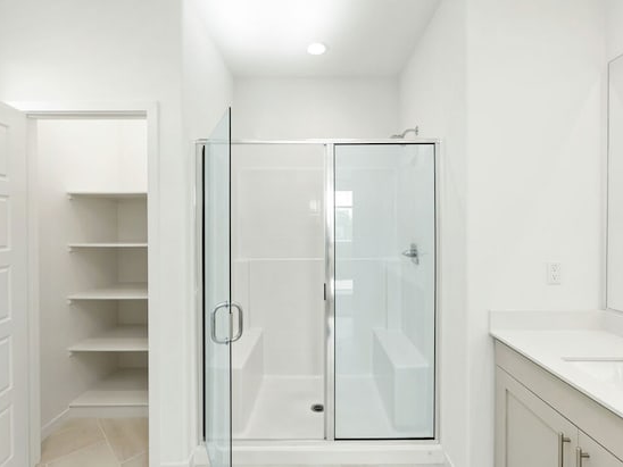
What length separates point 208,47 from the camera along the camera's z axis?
2940mm

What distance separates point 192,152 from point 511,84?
1748 mm

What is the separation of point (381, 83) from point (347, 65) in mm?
496

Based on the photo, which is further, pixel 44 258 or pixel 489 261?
pixel 44 258

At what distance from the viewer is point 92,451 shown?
8.98ft

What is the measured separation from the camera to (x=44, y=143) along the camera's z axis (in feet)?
10.2

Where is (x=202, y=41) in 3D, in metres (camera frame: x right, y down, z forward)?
(-0.71, -1.26, 2.78)

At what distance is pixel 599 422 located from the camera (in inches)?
51.2

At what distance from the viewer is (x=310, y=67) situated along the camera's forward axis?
367 centimetres

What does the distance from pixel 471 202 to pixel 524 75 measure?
675 mm

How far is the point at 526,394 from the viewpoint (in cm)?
174

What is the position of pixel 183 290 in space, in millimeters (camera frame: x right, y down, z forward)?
(-709, 316, 2361)

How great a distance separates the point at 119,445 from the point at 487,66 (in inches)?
124

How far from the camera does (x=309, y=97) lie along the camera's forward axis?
3.96 metres

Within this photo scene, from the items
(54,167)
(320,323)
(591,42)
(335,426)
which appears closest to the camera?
(591,42)

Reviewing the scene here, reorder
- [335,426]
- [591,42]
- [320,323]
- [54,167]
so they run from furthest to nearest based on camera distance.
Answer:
[320,323] → [54,167] → [335,426] → [591,42]

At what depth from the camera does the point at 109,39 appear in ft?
7.73

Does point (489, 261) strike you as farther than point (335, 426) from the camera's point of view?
No

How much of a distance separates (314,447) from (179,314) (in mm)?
1157

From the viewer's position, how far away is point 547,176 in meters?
2.08

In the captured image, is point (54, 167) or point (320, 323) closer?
point (54, 167)

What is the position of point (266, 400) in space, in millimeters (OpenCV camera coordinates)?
(-339, 1267, 3222)

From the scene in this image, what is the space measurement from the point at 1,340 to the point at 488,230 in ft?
8.32
